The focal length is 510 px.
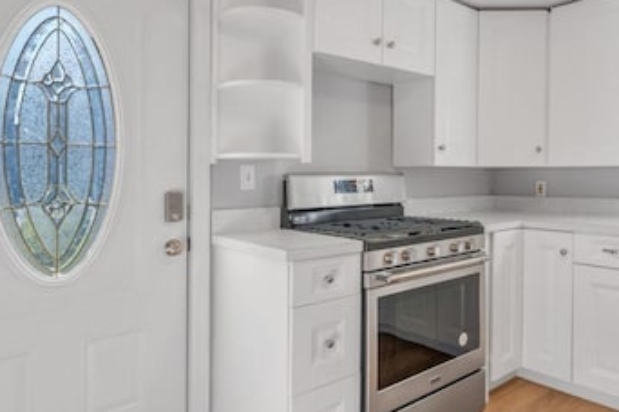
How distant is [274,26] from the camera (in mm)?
2313

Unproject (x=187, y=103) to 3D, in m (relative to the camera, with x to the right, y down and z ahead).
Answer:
(-0.50, -0.44, 2.26)

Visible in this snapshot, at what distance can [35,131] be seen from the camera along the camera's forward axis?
6.49 ft

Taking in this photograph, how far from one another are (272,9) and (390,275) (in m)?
1.20

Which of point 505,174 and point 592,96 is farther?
point 505,174

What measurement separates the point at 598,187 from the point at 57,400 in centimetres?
290

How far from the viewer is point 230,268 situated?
87.8 inches

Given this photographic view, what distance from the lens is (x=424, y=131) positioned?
9.15 feet

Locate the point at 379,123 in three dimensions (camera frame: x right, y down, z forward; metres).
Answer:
(0.42, -0.48, 2.91)

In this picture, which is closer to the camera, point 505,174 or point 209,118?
point 209,118

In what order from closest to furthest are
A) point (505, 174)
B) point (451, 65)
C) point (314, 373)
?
point (314, 373)
point (451, 65)
point (505, 174)

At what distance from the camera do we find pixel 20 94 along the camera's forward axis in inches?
76.7

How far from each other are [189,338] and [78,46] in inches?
49.0

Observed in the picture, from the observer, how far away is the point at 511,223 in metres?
2.61

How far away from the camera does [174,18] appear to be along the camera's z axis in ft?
7.24

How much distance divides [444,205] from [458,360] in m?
1.10

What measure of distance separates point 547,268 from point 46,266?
2253 millimetres

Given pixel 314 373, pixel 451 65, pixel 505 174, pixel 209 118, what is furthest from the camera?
pixel 505 174

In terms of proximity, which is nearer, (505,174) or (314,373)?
(314,373)

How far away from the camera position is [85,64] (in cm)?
205

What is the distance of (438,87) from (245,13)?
1.14 metres

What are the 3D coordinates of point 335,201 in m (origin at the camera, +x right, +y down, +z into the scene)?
(0.15, -0.03, 2.60)

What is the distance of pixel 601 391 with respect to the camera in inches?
94.1
